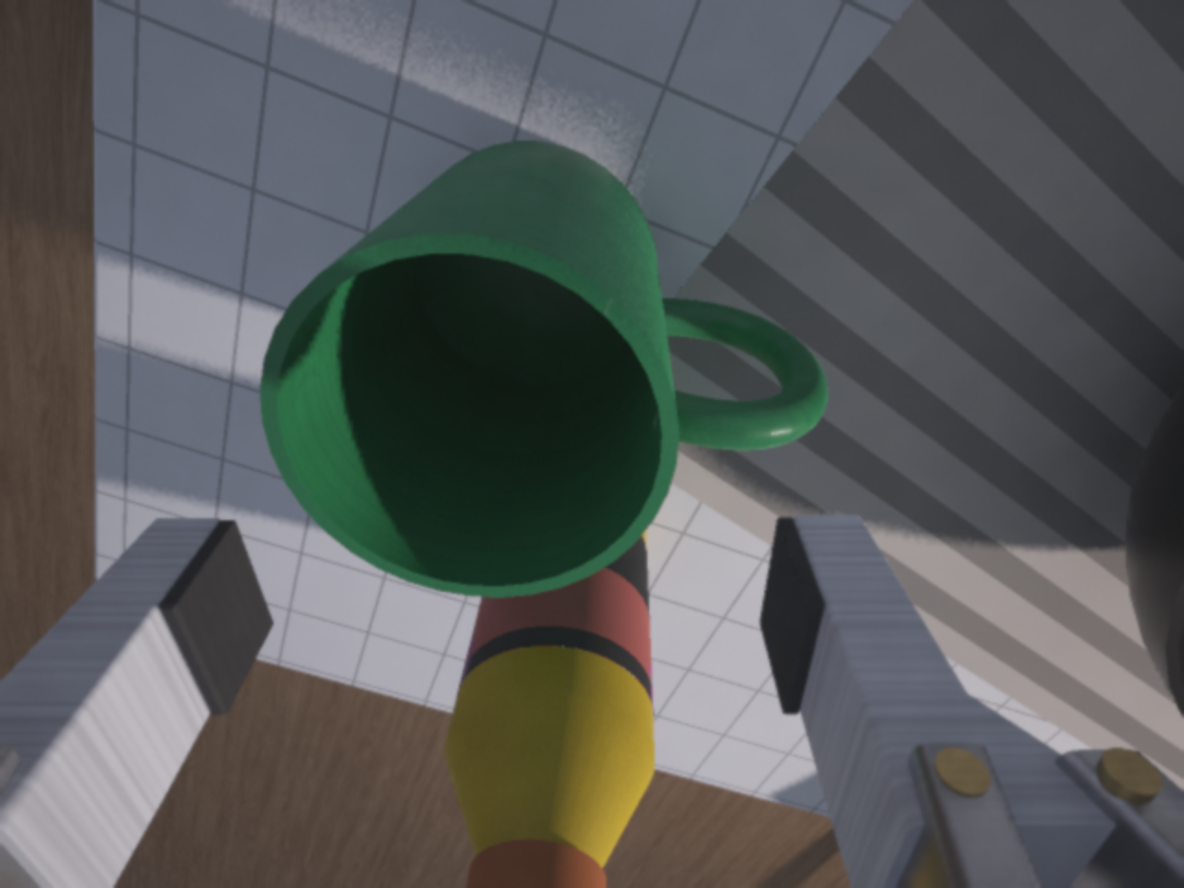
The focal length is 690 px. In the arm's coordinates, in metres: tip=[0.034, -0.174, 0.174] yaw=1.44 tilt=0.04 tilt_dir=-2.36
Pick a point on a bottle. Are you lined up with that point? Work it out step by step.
Bottle: at (555, 727)
Where the gripper would land: (567, 302)
Offset right in the image ≈ 0.004 m
Offset up in the image ≈ -0.066 m
Image right, in the arm's axes = (cos(yaw), sin(yaw)) = (cos(1.44), sin(1.44)) = (0.130, 0.991)
Image up, in the arm's axes = (-sin(yaw), cos(yaw)) = (-0.991, 0.130)
Move = offset right × image right + offset up × image up = 0.004 × (0.130, 0.991) + (-0.066) × (-0.991, 0.130) = (0.066, -0.005) m
New position = tip + move = (0.034, -0.174) + (0.066, -0.005) = (0.100, -0.179) m
Length of the move = √(0.066² + (-0.005)²) = 0.066 m
Lined up (within 0.02 m)? 0.066 ≥ 0.02, so no
